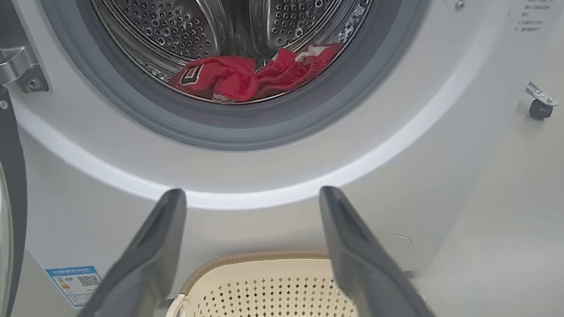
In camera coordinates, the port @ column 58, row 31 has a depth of 24.3 cm.
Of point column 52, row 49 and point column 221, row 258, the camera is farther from point column 221, row 258.
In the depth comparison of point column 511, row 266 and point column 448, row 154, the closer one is point column 448, row 154.
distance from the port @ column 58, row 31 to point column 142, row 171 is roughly 15.6 cm
